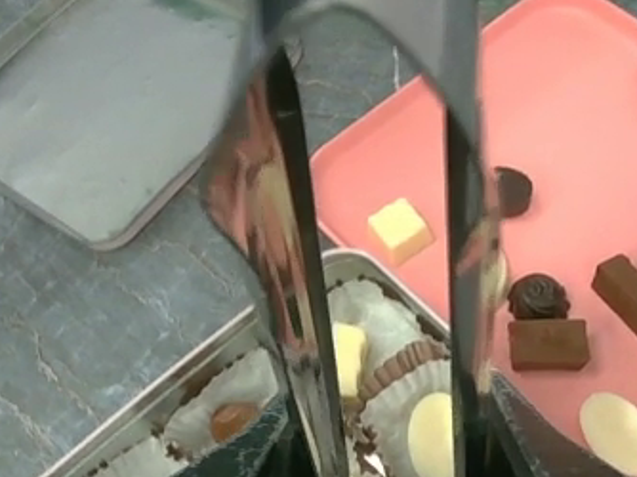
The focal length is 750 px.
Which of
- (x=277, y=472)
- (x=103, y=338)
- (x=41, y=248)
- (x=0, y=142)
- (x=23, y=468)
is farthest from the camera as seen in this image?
(x=0, y=142)

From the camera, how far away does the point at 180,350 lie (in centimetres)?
38.6

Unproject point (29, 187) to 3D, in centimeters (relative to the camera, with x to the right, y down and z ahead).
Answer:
(-16.8, -2.9, 46.3)

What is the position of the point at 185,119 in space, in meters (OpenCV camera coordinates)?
(-0.078, -0.071, 0.465)

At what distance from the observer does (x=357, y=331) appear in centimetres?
34.3

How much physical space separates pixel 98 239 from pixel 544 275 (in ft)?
0.806

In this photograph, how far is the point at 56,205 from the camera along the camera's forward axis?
0.452 m

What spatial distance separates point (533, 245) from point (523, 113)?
8.6cm

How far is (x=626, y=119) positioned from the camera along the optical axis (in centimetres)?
39.8

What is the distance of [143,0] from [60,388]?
274 millimetres

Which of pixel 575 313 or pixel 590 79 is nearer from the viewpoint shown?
pixel 575 313

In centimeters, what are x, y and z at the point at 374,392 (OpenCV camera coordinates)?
(2.5, 6.8, 32.4)

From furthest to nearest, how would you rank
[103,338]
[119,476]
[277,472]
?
1. [103,338]
2. [119,476]
3. [277,472]

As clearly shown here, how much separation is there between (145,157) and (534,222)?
0.229 meters

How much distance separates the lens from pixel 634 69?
41.3 centimetres

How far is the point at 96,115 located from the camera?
0.481 m

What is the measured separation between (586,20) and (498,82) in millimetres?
70

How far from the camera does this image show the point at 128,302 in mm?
407

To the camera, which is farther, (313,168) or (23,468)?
(313,168)

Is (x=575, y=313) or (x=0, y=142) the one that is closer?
(x=575, y=313)

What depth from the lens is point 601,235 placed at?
365mm

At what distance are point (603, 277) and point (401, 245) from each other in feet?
0.326

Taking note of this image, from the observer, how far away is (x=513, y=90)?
16.67 inches
